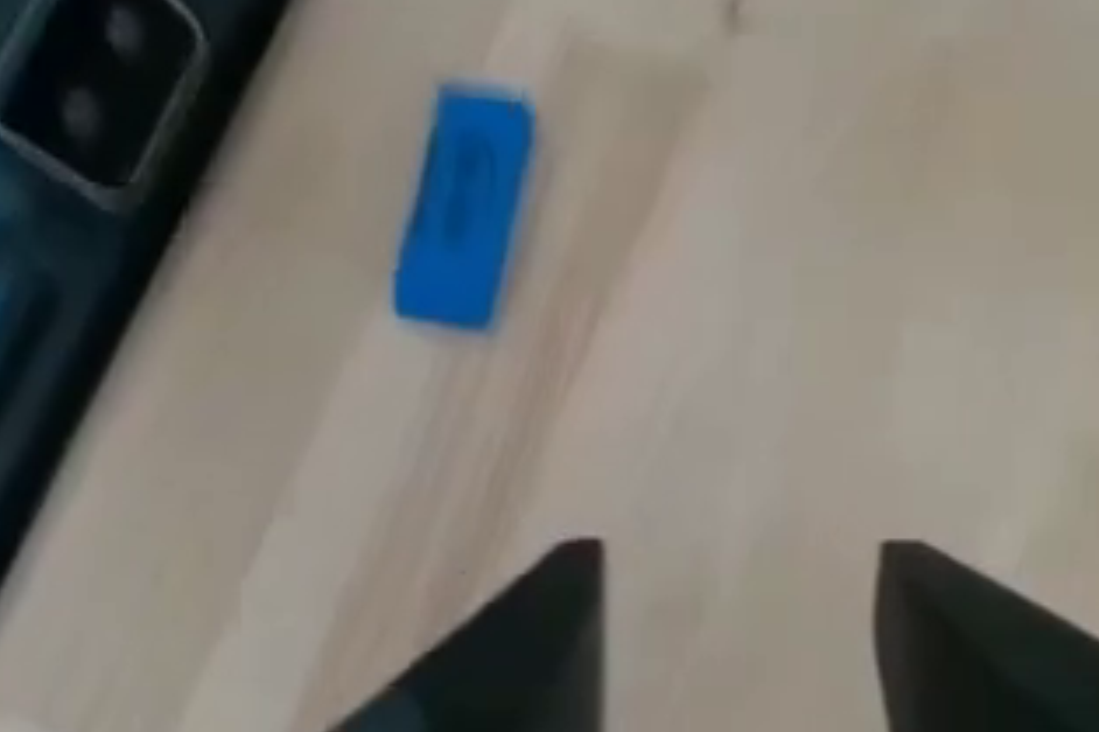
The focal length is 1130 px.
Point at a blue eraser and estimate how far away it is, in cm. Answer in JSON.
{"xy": [460, 239], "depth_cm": 23.6}
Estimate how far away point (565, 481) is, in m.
0.228
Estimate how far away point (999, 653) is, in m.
0.082
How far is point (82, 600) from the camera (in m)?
0.235
